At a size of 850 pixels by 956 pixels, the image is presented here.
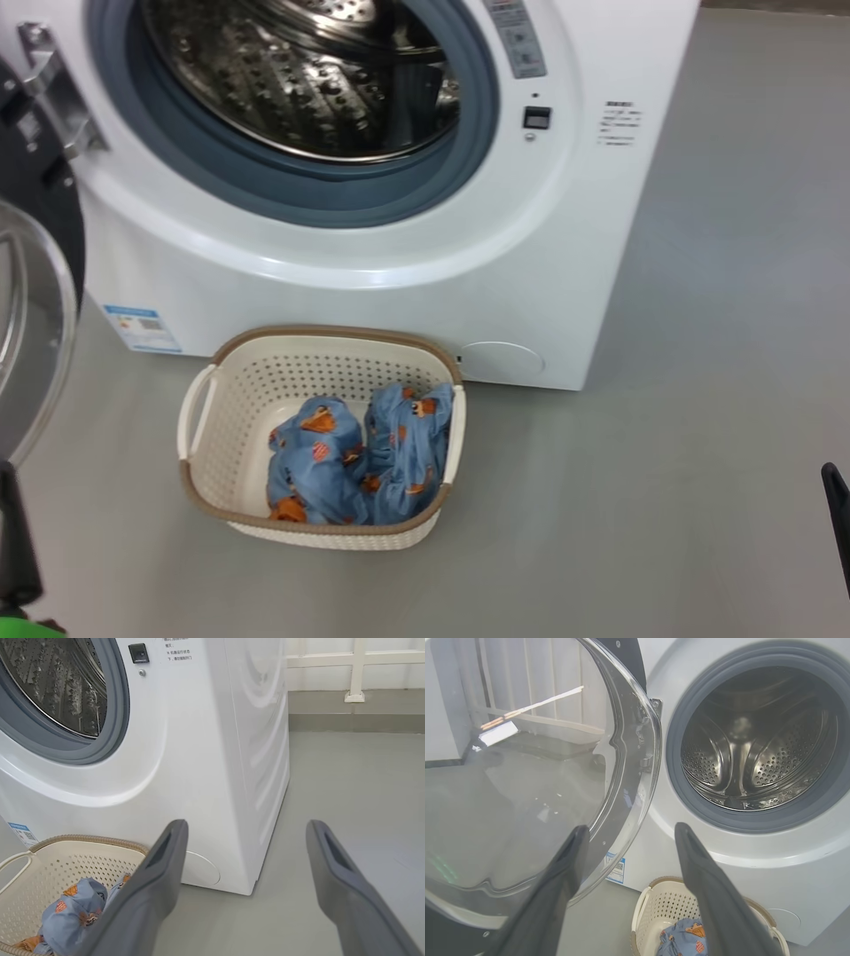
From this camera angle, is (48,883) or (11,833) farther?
(11,833)

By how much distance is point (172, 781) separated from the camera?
44.1 centimetres

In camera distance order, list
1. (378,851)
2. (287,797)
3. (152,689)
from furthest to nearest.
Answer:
(287,797)
(378,851)
(152,689)

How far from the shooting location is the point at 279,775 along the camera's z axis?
698 mm

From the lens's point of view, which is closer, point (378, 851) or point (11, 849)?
point (378, 851)

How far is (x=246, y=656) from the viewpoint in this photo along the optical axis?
39.9 cm

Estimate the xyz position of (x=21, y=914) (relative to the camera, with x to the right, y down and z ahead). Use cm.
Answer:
(-34.9, 21.6, 58.9)

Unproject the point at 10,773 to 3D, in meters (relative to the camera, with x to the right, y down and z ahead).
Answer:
(-0.374, -0.045, 0.587)

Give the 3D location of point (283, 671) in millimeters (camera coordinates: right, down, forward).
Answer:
(158, -274, 635)

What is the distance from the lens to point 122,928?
0.07 meters

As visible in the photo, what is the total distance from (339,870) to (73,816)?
597 millimetres

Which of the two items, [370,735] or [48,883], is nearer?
[48,883]

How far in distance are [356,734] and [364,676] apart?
29.9cm

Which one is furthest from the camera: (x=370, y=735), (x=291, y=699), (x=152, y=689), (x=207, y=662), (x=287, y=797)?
(x=291, y=699)

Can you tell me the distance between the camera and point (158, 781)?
0.45m

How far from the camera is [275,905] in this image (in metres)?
0.56

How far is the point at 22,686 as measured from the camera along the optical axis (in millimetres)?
566

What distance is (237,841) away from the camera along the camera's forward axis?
1.560ft

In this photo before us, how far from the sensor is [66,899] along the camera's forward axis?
1.753 feet

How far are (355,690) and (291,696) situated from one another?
0.25 meters

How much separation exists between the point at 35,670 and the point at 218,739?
0.45 meters

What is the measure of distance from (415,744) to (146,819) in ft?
2.91

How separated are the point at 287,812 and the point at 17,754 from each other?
591mm
